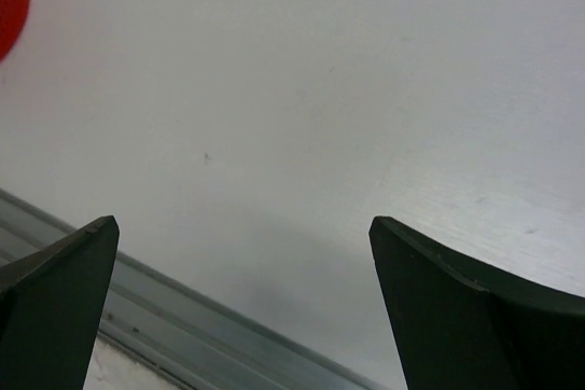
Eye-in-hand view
Looking down the gripper's axis, how far ahead of the tips is the metal rail at (x=222, y=339) (cm)? A rough figure will do. ~4 centimetres
Is the gripper to the left of the metal rail at (x=222, y=339) in the image? nope
